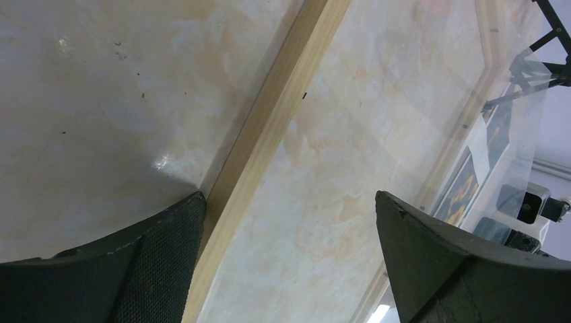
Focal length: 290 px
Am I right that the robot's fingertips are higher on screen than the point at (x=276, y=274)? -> yes
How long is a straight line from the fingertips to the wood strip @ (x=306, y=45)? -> 7.8 cm
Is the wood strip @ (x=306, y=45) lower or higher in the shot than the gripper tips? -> higher
